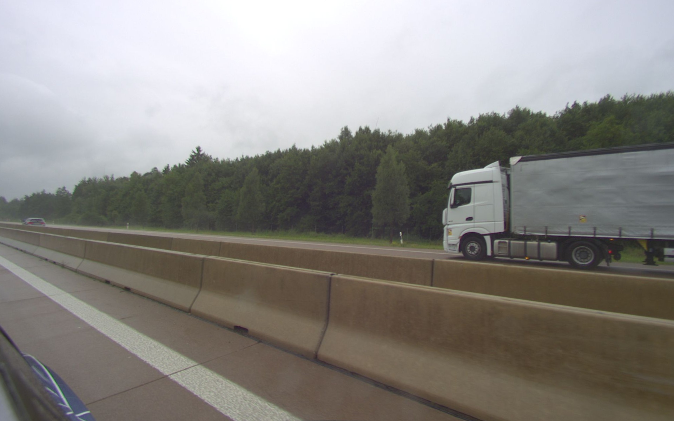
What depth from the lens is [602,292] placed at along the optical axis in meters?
3.91

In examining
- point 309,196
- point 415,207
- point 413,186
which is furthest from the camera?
point 309,196

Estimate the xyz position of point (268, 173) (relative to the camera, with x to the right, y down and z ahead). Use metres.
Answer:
(-14.36, -7.94, 79.51)

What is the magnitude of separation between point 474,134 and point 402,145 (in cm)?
964

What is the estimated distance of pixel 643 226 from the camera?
10.9 meters

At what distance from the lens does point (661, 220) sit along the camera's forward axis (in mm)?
10653

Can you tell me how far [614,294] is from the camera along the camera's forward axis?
3.87 m

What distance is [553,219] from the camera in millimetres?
12525

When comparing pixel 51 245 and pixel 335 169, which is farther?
pixel 335 169

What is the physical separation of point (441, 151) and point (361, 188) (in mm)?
12328

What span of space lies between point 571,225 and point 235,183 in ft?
229

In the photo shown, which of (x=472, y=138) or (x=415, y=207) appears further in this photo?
(x=472, y=138)

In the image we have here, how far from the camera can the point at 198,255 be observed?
973 centimetres

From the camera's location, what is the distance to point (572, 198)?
12166 millimetres

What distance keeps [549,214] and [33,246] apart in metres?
19.6

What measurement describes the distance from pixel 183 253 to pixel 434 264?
28.3ft

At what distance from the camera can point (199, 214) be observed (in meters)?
66.0

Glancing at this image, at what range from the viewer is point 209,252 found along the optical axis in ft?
31.1

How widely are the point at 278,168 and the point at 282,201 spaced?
16997 millimetres

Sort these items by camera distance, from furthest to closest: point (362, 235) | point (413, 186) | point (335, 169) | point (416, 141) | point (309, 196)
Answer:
point (309, 196)
point (335, 169)
point (416, 141)
point (362, 235)
point (413, 186)

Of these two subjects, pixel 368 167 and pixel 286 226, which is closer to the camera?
pixel 368 167

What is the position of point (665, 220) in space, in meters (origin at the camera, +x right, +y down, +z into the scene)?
(10.08, 0.33, 10.57)

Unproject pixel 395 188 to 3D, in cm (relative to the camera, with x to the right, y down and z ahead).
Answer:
(662, -211, 3621)
